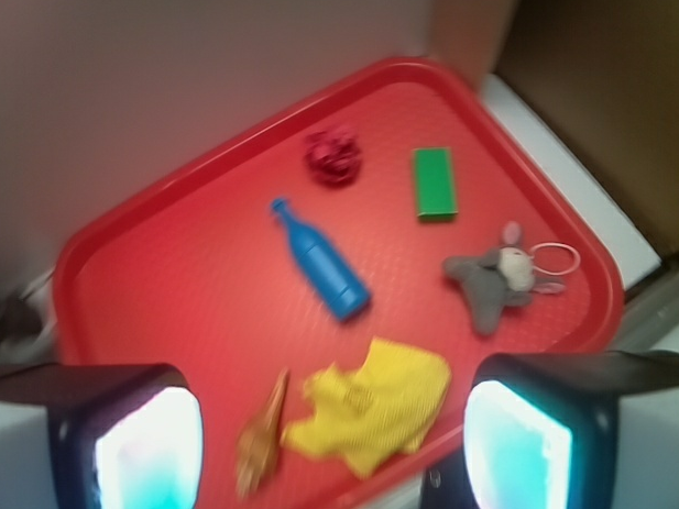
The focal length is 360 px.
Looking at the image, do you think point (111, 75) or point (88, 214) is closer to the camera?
point (111, 75)

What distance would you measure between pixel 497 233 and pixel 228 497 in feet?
0.96

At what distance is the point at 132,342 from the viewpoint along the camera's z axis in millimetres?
297

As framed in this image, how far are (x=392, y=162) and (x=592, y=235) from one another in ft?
0.55

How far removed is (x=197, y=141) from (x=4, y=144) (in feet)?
0.47

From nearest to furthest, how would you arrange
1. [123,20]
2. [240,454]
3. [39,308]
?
[123,20] < [240,454] < [39,308]

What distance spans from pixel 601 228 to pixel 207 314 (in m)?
0.33

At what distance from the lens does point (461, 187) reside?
30.9cm

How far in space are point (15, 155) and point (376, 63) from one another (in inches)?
12.38

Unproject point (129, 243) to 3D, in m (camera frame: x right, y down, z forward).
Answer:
(-0.195, -0.010, 0.324)

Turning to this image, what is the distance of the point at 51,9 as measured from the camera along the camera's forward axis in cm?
18.9

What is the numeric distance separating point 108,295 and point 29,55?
7.80 inches

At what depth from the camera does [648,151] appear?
0.26 m

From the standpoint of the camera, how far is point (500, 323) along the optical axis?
27.5cm

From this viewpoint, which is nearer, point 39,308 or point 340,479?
point 340,479

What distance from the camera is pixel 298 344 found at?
284mm

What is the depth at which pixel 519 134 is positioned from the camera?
32.3cm

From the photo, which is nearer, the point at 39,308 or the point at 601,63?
the point at 601,63

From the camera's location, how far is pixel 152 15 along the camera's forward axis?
8.81 inches

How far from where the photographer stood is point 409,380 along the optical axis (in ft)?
0.82

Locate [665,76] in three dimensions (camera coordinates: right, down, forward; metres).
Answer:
(0.215, -0.117, 0.218)

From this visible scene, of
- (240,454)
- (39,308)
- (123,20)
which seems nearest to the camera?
(123,20)

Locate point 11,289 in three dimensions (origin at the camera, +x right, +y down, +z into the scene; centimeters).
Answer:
(-32.0, 3.4, 31.8)
